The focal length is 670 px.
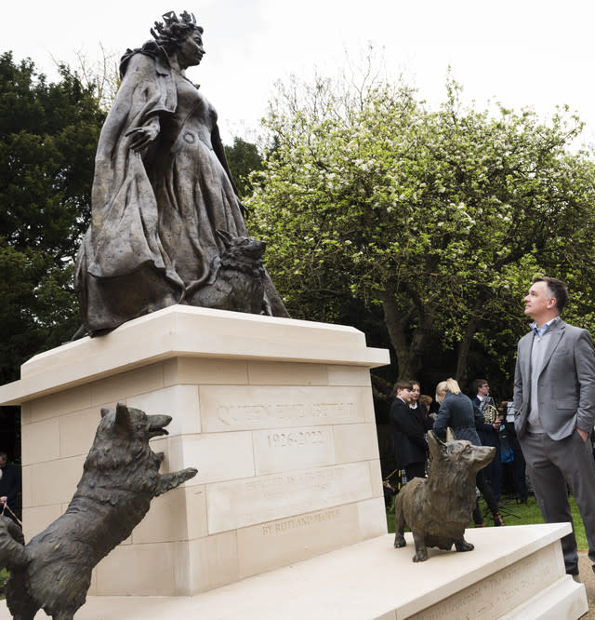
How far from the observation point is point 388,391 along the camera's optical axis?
17234 mm

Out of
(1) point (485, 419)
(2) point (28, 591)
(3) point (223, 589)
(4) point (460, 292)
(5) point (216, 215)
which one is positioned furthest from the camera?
(4) point (460, 292)

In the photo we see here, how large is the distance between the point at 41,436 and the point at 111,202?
1.70 m

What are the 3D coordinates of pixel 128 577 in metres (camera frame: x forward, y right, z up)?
(3.83, -0.97, -1.53)

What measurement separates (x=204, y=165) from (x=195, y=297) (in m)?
1.21

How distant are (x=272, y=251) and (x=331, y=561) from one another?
37.0ft

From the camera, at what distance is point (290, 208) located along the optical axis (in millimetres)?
15023

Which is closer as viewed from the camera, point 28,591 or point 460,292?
point 28,591

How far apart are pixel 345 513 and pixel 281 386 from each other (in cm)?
102

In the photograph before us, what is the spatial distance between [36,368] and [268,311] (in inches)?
68.1

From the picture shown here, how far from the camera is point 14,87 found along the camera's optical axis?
19641mm

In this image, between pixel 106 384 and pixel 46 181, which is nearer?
pixel 106 384

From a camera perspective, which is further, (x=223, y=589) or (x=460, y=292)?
(x=460, y=292)

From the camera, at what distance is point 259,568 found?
3891 mm

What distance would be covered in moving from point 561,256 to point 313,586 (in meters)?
14.0

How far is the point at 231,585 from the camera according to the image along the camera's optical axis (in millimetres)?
3654

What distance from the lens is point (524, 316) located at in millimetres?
15234

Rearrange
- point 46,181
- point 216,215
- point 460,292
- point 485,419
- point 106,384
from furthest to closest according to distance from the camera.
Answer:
point 46,181 → point 460,292 → point 485,419 → point 216,215 → point 106,384

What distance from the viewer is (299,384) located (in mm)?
4547

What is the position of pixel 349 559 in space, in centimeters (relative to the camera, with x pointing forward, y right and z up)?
(412, 32, -154)

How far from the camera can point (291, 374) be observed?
449 centimetres

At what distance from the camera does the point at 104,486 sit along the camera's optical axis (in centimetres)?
323

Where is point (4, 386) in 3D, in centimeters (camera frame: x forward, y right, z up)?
(496, -218, -57)
